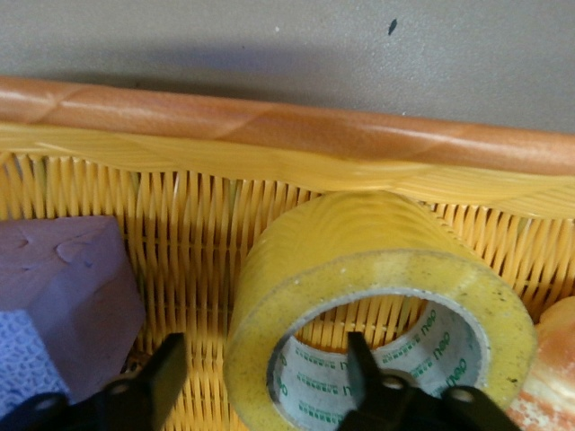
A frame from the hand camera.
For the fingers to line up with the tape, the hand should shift 28 millimeters right.
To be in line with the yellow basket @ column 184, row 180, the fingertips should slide 34 millimeters left.
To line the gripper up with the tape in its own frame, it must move 56 millimeters up.
